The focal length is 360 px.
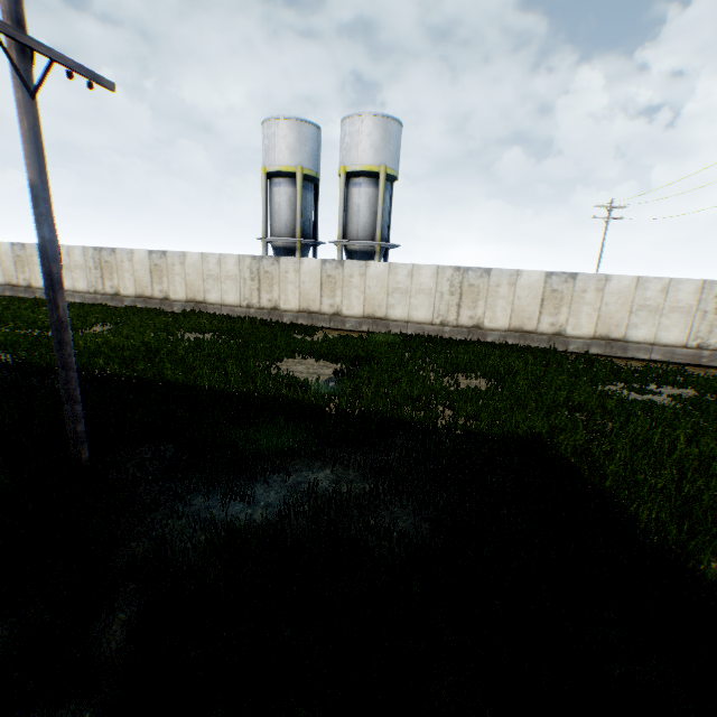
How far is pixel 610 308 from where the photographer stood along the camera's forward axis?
53.3 ft

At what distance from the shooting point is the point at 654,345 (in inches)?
634

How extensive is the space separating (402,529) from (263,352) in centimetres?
964

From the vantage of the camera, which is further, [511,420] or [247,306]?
[247,306]

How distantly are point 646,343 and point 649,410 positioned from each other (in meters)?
8.51

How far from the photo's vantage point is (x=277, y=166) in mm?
24172

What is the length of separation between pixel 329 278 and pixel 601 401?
537 inches

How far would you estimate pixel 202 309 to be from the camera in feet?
70.6

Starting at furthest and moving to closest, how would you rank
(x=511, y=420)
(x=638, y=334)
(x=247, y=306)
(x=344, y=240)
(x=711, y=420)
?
1. (x=344, y=240)
2. (x=247, y=306)
3. (x=638, y=334)
4. (x=711, y=420)
5. (x=511, y=420)

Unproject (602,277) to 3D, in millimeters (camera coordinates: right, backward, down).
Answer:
(10896, -16031, -3632)

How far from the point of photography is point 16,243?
78.8 feet

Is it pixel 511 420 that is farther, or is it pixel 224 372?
pixel 224 372

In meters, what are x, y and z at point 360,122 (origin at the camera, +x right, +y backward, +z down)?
(0.10, -22.30, -14.67)

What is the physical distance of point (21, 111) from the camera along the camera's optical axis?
4289 mm

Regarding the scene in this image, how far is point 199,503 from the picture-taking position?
5.29 meters

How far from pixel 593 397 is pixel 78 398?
11.0 m

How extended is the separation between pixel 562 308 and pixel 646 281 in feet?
11.2

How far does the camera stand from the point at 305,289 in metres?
19.7

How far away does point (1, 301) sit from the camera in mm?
20219

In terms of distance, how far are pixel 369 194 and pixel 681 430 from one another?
68.7ft

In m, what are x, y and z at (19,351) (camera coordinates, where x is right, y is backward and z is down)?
(-11.46, -12.12, -0.25)

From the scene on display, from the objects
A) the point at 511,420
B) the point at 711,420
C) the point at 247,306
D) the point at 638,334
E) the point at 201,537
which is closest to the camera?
the point at 201,537

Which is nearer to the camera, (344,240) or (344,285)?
(344,285)
